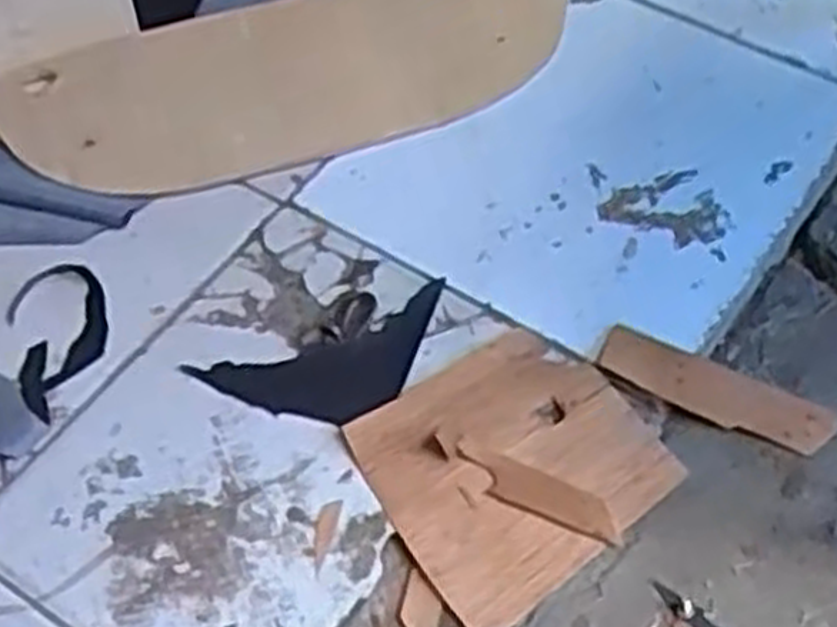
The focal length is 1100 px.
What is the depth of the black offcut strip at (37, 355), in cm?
69.9
